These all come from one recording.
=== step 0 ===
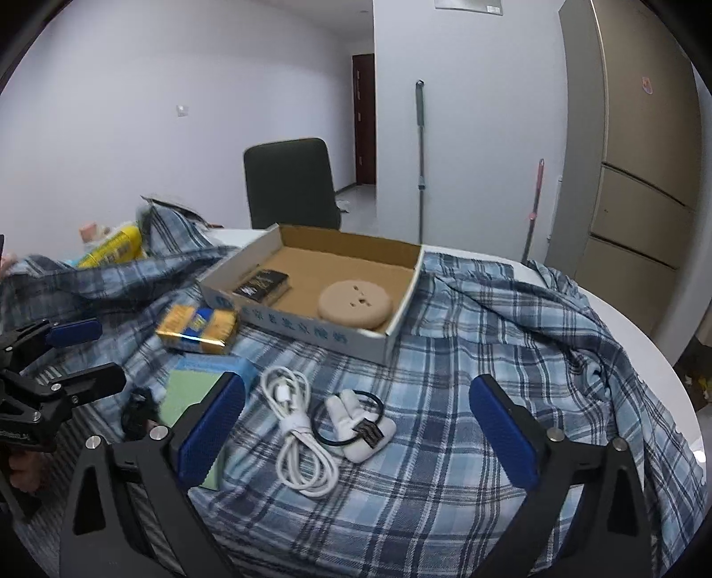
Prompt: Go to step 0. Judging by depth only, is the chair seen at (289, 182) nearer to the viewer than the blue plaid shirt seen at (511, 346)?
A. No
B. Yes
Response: A

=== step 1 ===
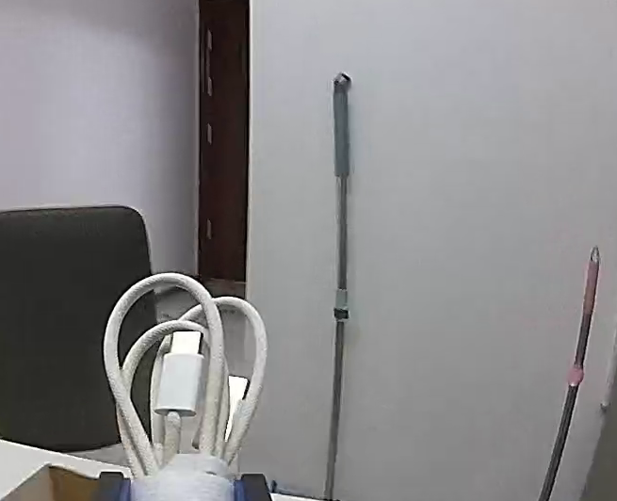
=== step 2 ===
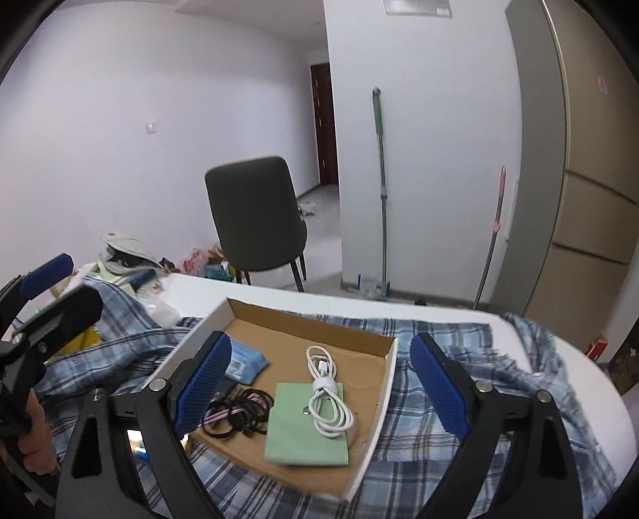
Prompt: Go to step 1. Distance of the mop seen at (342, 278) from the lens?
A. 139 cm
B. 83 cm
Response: A

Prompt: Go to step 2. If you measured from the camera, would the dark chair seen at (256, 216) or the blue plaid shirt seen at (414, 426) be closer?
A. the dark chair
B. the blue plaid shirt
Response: B

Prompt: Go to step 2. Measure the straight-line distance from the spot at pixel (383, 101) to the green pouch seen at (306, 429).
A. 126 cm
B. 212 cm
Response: A

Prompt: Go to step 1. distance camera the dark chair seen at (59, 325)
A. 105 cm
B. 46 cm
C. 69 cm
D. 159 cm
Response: A

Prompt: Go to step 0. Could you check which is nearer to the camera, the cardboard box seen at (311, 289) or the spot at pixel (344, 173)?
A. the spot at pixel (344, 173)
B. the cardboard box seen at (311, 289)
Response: B

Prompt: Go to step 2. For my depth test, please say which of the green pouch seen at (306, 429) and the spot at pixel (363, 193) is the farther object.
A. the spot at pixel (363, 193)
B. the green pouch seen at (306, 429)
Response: A

